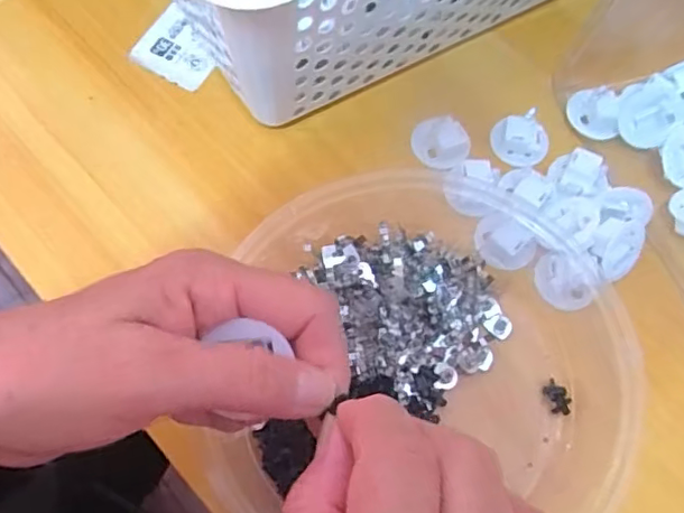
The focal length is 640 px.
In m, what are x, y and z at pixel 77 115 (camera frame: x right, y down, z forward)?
(-0.150, -0.080, 0.363)

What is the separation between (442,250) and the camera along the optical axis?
0.327 m

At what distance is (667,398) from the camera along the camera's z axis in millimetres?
317

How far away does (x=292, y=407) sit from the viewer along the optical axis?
0.637 feet

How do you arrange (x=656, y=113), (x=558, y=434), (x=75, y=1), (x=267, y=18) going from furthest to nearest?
(x=75, y=1), (x=656, y=113), (x=558, y=434), (x=267, y=18)

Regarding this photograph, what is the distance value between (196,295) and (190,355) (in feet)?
0.077

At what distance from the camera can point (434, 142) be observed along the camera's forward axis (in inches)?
13.91

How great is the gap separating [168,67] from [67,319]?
0.234m

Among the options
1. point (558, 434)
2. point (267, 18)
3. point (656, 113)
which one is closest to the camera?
point (267, 18)

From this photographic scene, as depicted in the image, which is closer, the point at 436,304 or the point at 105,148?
the point at 436,304

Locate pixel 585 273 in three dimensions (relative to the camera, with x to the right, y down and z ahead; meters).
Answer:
(0.124, 0.009, 0.325)

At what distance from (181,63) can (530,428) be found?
28.2cm

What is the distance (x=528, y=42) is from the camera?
415 mm

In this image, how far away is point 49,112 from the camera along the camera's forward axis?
1.188 feet

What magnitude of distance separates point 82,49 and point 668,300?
35.7cm

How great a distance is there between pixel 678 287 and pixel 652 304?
18 mm

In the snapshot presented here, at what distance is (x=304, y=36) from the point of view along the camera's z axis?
0.953 ft

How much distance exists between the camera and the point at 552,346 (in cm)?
32.1

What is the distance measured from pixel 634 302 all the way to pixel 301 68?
0.683ft

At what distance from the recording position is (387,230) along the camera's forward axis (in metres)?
0.324

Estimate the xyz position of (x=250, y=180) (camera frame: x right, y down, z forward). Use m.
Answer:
(-0.051, -0.042, 0.356)

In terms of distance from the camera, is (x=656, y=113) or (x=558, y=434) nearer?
(x=558, y=434)
